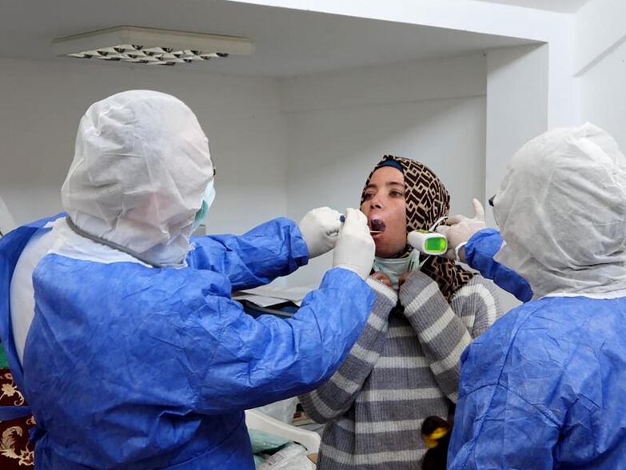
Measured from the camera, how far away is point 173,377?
0.95m

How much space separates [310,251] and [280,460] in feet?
1.56

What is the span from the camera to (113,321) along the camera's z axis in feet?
3.12

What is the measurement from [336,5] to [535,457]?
0.87 meters

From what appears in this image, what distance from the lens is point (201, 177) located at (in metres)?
1.03

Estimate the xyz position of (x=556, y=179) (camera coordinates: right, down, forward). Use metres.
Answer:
(0.31, -0.07, 0.94)

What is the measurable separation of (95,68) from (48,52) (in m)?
0.23

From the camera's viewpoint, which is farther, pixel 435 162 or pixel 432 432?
pixel 435 162

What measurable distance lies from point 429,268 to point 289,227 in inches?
10.8

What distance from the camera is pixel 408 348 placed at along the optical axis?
1313mm

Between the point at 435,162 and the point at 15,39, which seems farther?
the point at 435,162

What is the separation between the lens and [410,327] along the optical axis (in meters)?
1.33

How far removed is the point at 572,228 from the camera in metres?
0.94

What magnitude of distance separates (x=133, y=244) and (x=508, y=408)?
539 millimetres

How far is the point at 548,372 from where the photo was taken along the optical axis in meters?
0.88

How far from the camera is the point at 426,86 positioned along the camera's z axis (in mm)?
1969

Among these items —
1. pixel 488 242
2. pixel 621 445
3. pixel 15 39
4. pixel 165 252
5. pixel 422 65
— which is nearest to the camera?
pixel 621 445

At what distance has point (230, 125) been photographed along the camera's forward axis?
7.62 ft

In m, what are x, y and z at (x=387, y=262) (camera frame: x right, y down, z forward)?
(0.14, 0.05, 1.41)

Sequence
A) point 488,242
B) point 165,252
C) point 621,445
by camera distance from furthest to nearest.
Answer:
1. point 488,242
2. point 165,252
3. point 621,445

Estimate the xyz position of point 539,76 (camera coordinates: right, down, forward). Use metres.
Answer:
(0.52, -0.37, 1.72)

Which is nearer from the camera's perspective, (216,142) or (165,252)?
(165,252)

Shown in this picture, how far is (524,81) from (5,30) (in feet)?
3.77
